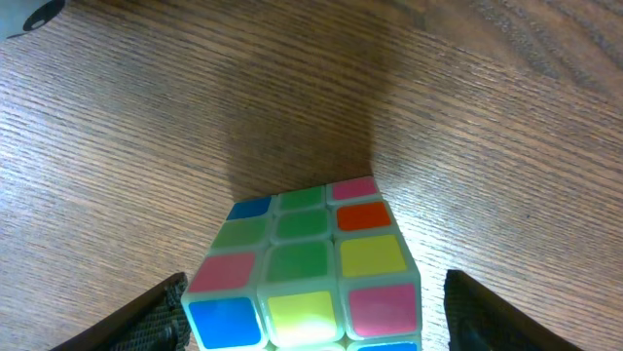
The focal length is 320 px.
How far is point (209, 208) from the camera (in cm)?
12.9
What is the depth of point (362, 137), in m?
0.116
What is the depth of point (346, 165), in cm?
12.0
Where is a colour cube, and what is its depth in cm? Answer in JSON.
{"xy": [306, 279], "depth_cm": 7.2}
